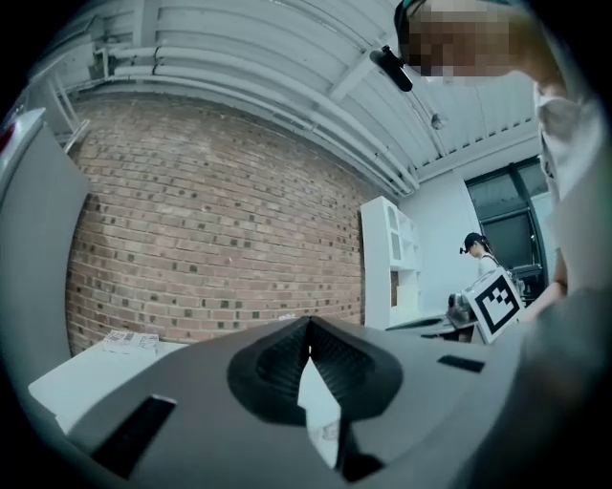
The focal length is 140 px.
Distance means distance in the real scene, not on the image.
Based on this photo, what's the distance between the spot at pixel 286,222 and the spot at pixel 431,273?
Around 2027 mm

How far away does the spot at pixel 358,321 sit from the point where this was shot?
Around 1204 mm

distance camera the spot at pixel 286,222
Around 1007 mm

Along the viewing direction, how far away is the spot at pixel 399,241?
Around 1245 mm

